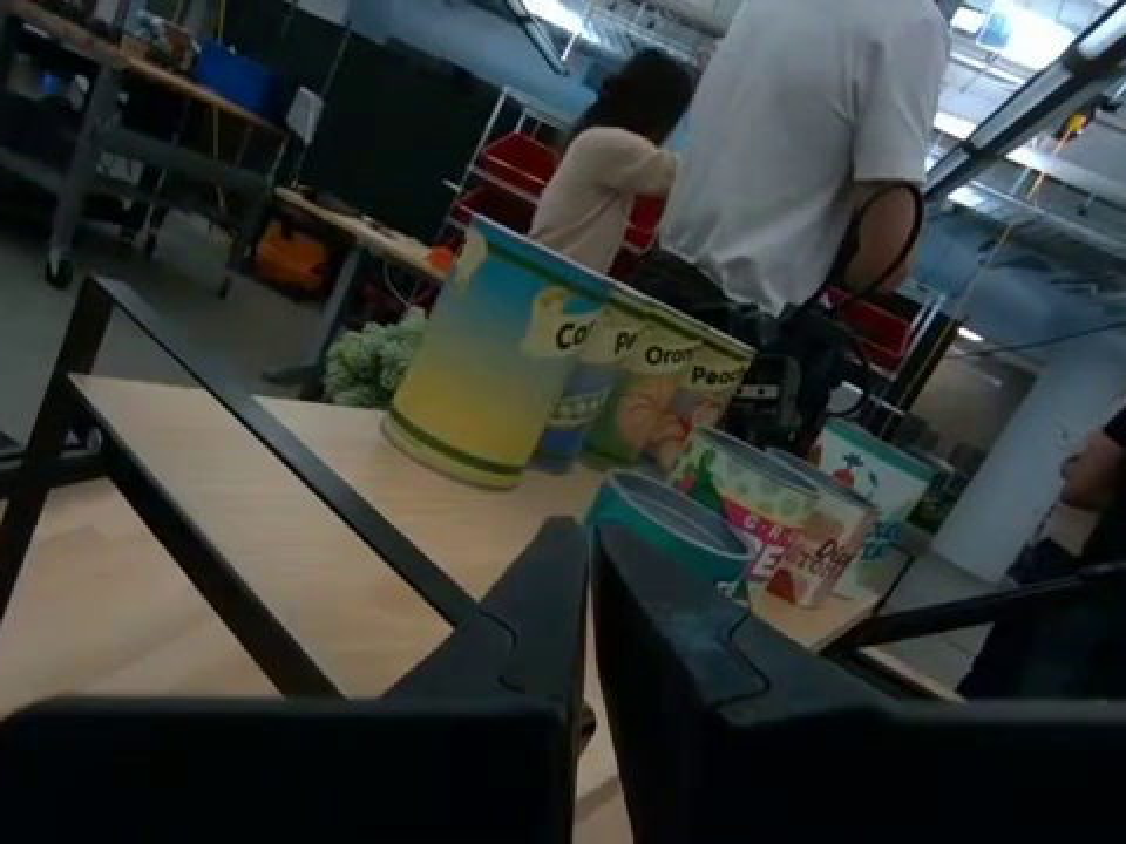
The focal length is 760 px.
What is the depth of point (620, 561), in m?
0.091
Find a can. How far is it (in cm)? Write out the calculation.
Position in the image: (521, 301)
Edge pixels: (438, 470), (545, 249)
Apparent size = √((545 - 438)² + (470 - 249)²) = 246 px
Real size ≈ 9.9 cm
Distance = focal length × real size / apparent size = 760 × 9.9 / 246 = 30.6 cm
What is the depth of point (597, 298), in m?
0.308
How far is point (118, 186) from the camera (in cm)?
385.0
